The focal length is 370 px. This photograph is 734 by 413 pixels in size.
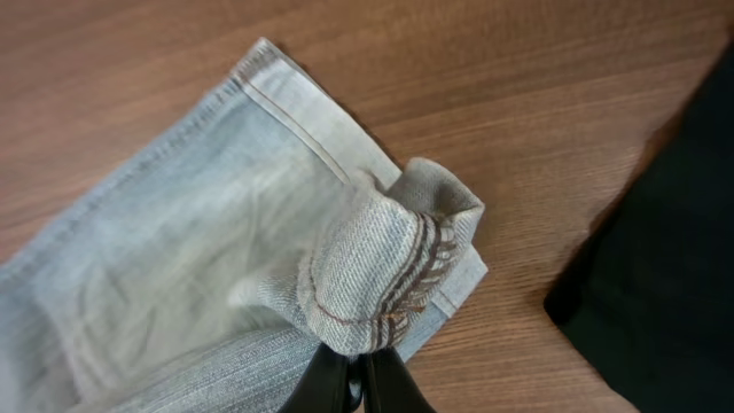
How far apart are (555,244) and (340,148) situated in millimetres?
148

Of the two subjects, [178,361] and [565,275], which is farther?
[178,361]

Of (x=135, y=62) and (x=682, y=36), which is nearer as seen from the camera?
(x=682, y=36)

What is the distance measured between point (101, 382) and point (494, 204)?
30.4cm

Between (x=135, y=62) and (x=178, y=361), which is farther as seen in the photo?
(x=135, y=62)

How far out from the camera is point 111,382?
266 millimetres

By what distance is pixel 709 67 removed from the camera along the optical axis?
0.22 m

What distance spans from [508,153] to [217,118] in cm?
19.9

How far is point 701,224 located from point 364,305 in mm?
235

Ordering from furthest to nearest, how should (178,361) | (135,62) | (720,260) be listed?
(135,62), (178,361), (720,260)

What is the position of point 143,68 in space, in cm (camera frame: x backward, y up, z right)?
(-27.5, 10.2, -16.4)

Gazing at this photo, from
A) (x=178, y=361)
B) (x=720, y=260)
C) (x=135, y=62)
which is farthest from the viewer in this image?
(x=135, y=62)

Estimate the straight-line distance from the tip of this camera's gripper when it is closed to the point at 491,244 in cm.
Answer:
16.1

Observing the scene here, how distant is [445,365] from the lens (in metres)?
0.24

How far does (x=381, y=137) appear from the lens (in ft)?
0.81

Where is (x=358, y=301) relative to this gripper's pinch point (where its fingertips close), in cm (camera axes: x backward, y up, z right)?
(1.3, 1.4, -0.1)

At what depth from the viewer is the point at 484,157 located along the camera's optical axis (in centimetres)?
23.6

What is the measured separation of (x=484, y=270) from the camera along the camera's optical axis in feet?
0.76

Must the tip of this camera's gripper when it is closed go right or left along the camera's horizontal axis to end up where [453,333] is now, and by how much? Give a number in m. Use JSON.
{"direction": "right", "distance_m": 0.057}

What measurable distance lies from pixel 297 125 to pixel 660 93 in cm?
22.5

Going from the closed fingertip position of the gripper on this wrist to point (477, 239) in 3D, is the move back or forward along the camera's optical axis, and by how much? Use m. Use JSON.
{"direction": "forward", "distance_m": 0.141}

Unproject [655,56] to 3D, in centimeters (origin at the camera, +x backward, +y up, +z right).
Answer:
(-22.3, 9.0, 17.7)

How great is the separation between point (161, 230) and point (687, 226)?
0.34 meters

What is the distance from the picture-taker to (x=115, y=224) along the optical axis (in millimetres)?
272

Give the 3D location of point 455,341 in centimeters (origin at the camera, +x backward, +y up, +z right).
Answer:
(-23.6, -8.6, 5.9)

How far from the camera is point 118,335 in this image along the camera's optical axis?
26.7cm

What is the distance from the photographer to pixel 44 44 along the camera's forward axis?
0.949 feet
